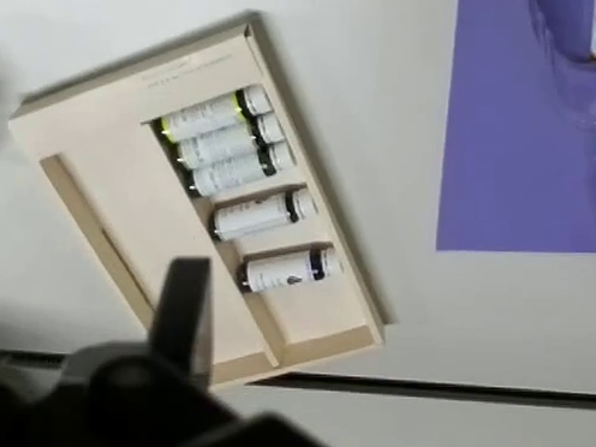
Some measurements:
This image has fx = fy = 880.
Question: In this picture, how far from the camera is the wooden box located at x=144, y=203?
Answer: roughly 66.1 cm

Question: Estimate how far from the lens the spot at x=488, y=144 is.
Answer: roughly 62.4 cm

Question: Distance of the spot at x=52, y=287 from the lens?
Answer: roughly 72.0 cm

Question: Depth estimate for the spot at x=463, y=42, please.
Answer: roughly 58.0 cm

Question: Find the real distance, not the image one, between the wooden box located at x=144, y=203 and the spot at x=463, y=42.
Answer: roughly 26.0 cm

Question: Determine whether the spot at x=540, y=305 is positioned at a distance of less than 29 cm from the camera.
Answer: no

